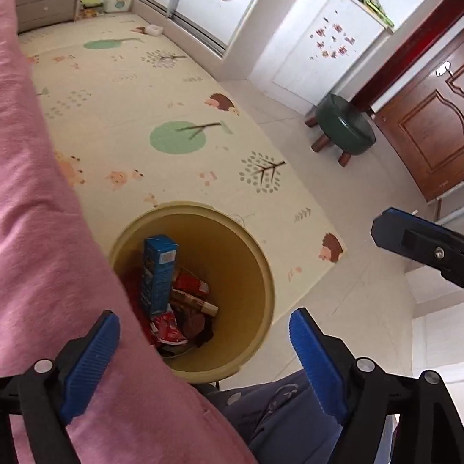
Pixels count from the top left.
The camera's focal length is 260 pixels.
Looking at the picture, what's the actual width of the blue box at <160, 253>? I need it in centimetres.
I'd say 5.9 centimetres.
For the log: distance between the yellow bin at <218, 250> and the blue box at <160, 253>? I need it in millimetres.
My estimate is 129 millimetres.
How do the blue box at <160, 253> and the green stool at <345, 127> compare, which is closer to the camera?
That would be the blue box.
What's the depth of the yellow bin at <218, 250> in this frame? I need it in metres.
Roughly 0.530 metres.
